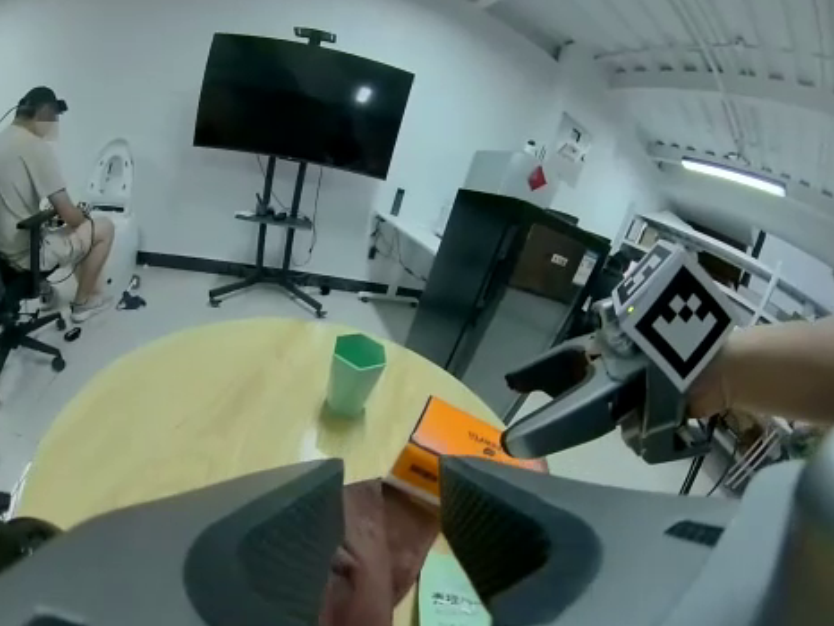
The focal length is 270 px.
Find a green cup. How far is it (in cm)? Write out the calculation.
Pixel: (351, 397)
Edges: (331, 371), (377, 380)
Size in pixels = sqrt((377 - 331)**2 + (380 - 371)**2) = 47 px
True size ~ 6.1 cm
Distance = focal length * true size / size in pixels = 270 * 6.1 / 47 = 35.0 cm
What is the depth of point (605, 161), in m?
3.06
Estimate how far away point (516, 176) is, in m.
2.21
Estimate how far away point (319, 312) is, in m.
2.44
